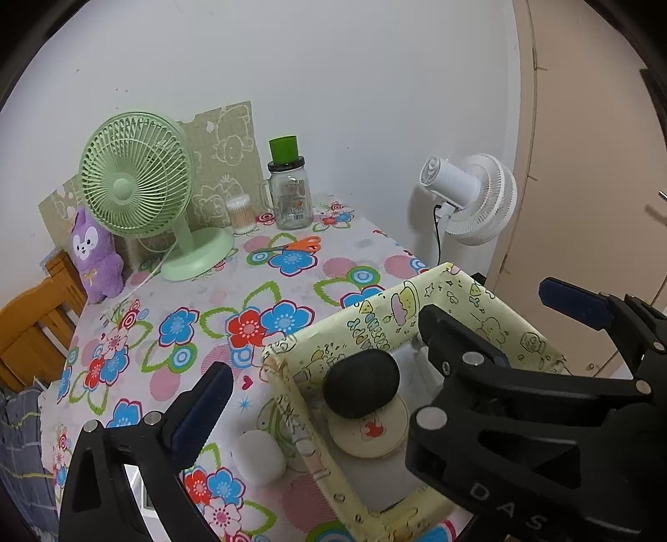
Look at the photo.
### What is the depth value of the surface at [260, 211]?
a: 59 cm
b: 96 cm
a

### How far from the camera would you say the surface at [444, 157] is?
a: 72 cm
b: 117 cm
a

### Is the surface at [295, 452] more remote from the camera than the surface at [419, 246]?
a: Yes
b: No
b

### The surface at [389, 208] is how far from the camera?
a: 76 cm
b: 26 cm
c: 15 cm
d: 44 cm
a

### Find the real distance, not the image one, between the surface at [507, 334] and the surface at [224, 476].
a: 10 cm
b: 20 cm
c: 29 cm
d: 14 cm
c

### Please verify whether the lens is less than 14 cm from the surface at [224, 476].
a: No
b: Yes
a

